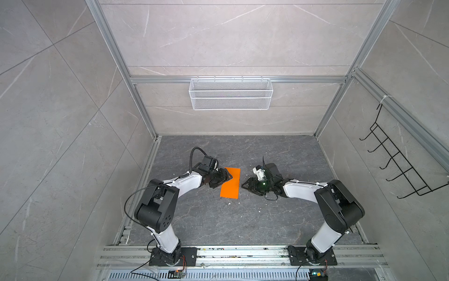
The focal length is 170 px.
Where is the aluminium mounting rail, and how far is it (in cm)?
(120, 256), 76.3 cm
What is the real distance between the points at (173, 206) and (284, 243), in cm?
57.1
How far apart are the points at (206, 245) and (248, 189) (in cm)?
31.9
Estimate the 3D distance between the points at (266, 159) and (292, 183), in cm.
44.3
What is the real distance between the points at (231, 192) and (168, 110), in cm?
65.8
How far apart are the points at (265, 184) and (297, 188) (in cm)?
20.3
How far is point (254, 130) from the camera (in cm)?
125.4
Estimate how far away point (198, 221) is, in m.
0.849
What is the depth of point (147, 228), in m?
0.508
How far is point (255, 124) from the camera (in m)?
1.214
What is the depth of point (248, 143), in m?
1.191
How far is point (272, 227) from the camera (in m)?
0.834
